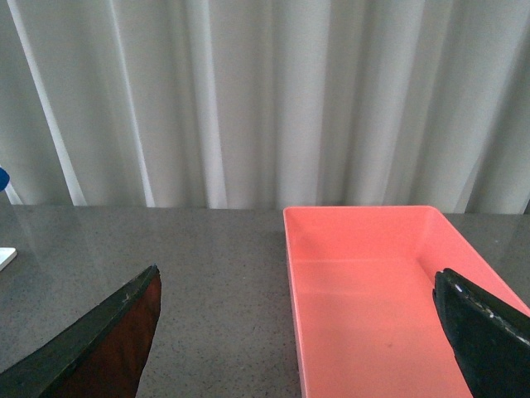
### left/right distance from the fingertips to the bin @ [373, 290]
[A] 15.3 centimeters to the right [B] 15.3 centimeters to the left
A

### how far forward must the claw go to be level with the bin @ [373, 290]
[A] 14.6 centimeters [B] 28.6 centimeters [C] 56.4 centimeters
B

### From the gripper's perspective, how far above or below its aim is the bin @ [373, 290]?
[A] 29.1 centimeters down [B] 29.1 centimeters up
A

